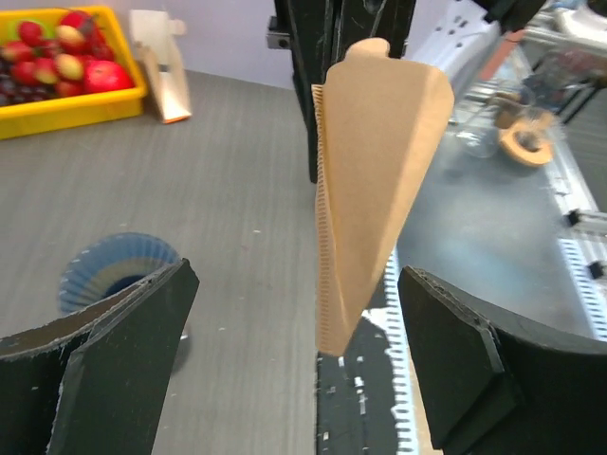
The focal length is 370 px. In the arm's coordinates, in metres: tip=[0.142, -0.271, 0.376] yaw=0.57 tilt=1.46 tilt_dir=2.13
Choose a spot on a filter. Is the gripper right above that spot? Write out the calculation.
Filter: pixel (120, 260)
Spot straight below the gripper: (251, 407)
Error right in the picture ≈ -0.133 m
Error up in the picture ≈ 0.096 m
Picture right, in the arm's axes = (cos(yaw), sin(yaw)) = (cos(0.57), sin(0.57)) = (0.842, 0.540)
Picture up, in the arm's axes = (-sin(yaw), cos(yaw)) = (-0.540, 0.842)
Move = error right × picture right + error up × picture up = -0.133 × (0.842, 0.540) + 0.096 × (-0.540, 0.842) = (-0.164, 0.009) m
New position = tip + move = (0.142, -0.271) + (-0.164, 0.009) = (-0.022, -0.262) m
Length of the move = √((-0.164)² + 0.009²) = 0.164 m
Lined up (within 0.02 m)? 0.164 ≥ 0.02, so no
